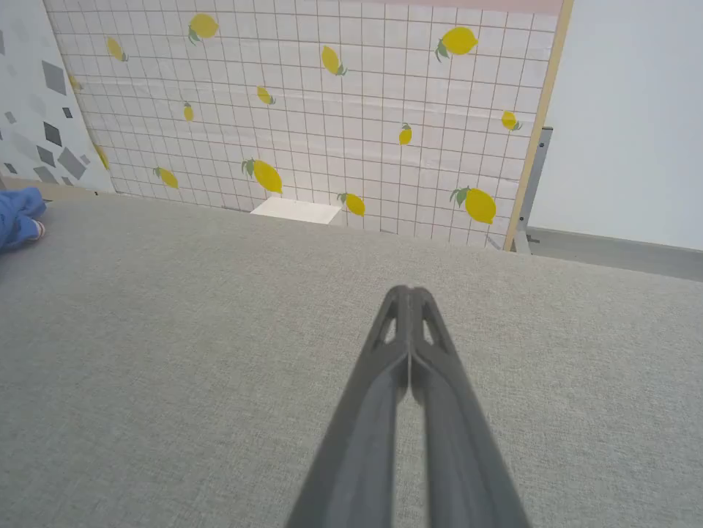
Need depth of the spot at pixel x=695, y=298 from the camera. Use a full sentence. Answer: The camera is separated from the spot at pixel x=695, y=298 by 332 mm.
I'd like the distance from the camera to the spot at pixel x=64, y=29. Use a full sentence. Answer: The distance from the camera to the spot at pixel x=64, y=29 comes out to 943 mm.
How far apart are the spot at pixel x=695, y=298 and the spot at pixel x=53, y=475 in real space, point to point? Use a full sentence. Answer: The vector from the spot at pixel x=695, y=298 to the spot at pixel x=53, y=475 has a length of 548 mm.
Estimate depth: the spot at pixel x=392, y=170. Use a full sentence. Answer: The camera sees the spot at pixel x=392, y=170 at a depth of 860 mm.
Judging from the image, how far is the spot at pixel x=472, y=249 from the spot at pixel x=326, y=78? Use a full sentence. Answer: The distance from the spot at pixel x=472, y=249 to the spot at pixel x=326, y=78 is 586 mm.
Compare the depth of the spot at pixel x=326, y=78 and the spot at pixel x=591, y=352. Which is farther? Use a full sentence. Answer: Between the spot at pixel x=591, y=352 and the spot at pixel x=326, y=78, the one that lies farther from the camera is the spot at pixel x=326, y=78.
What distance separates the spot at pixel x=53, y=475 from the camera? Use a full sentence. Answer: Looking through the camera, the spot at pixel x=53, y=475 is about 212 mm away.
